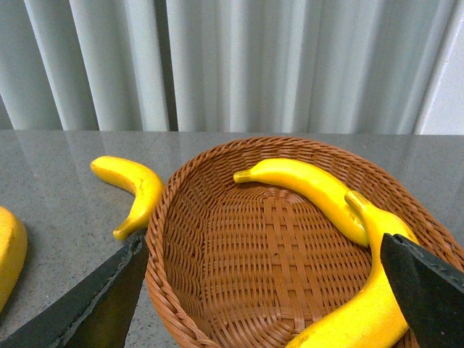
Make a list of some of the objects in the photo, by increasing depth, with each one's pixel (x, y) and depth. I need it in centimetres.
- yellow banana: [373, 318], 18.9 cm
- yellow banana: [13, 233], 27.9 cm
- brown wicker basket: [230, 264], 27.9 cm
- yellow banana: [321, 188], 33.8 cm
- yellow banana: [146, 186], 35.3 cm

